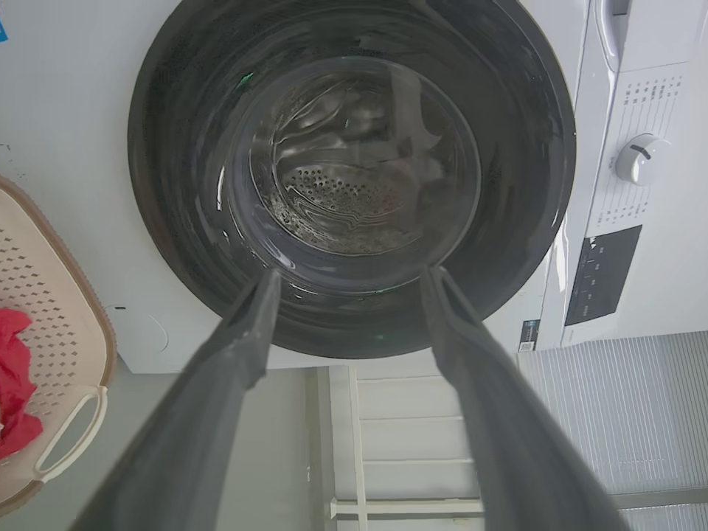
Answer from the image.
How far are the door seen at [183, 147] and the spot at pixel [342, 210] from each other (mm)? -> ~213 mm
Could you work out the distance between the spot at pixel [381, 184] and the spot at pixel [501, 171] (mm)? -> ~152 mm
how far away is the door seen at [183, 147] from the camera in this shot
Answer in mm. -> ~396 mm
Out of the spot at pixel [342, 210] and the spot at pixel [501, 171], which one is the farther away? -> the spot at pixel [342, 210]
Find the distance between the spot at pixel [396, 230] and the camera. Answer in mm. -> ~512 mm
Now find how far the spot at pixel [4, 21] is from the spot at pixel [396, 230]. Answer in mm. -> ~502 mm
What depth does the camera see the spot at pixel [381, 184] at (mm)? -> ~478 mm
